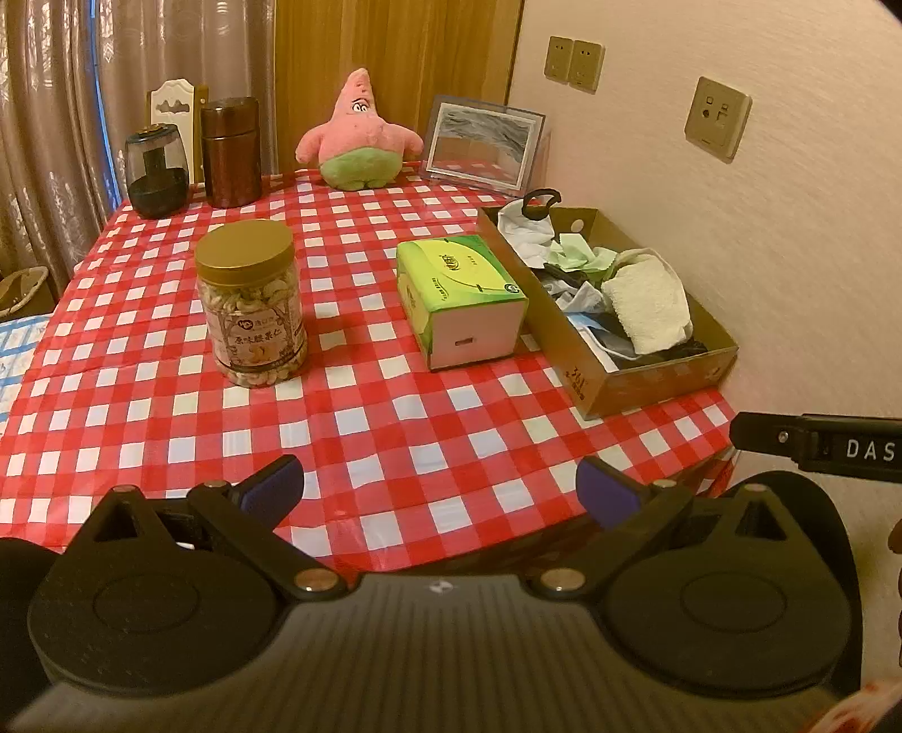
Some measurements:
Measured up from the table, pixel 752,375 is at 0.050 m.
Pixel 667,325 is 0.076 m above the table.
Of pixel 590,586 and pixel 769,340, pixel 769,340 is lower.
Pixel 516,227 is 0.043 m above the table.
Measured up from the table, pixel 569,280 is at 0.049 m.
